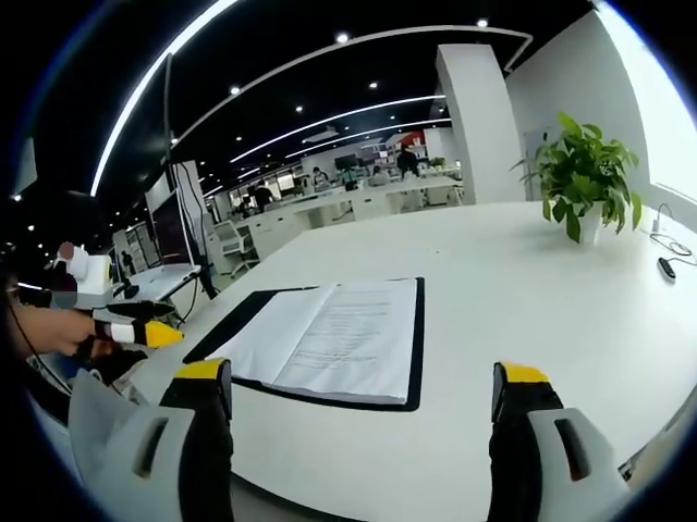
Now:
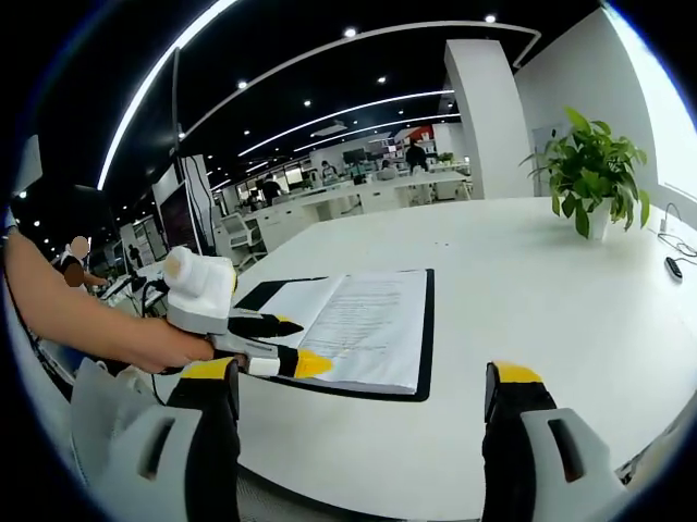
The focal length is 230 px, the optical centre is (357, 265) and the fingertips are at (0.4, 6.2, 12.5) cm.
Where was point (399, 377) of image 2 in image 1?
[390, 388]
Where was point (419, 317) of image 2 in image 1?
[410, 326]
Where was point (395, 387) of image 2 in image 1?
[386, 398]
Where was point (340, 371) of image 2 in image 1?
[331, 382]
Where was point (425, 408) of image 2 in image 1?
[417, 417]
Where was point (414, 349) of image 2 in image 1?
[404, 359]
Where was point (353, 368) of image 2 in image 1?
[344, 379]
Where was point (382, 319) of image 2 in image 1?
[372, 329]
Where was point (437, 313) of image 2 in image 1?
[426, 324]
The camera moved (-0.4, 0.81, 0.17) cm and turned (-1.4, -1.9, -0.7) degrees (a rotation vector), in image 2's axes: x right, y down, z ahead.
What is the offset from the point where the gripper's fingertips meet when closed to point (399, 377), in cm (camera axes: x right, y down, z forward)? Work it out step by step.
Same point in image 1: (390, 388)
Lens distortion: too large to triangulate
Estimated depth ~ 24.2 cm
Right of the camera ~ 4.9 cm
Down from the camera ~ 13.1 cm
From the fingertips = (right, down, depth) - fingertips = (4.9, 13.1, 24.2) - (0.4, 6.2, 12.5) = (4.5, 6.9, 11.7) cm
Would closing now pinch that exact spot? no
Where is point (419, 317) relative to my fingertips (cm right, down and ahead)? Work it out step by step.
Same point in image 1: (410, 326)
Lens distortion: small
Corrected for the turn = (410, 326) rotated by (1.4, 1.9, 0.7) degrees = (417, 321)
Parallax in y = 321 - 317 = 4 px, too small to triangulate
Estimated depth ~ 33.9 cm
Right of the camera ~ 9.5 cm
Down from the camera ~ 7.9 cm
From the fingertips = (right, down, depth) - fingertips = (9.5, 7.9, 33.9) - (0.4, 6.2, 12.5) = (9.1, 1.7, 21.4) cm
Would closing now pinch that exact spot? no
